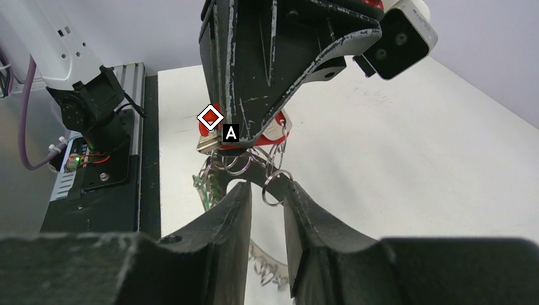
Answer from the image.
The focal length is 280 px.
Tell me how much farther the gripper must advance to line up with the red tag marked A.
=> 1.5 cm
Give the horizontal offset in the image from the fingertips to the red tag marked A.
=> Left by 2.7 cm
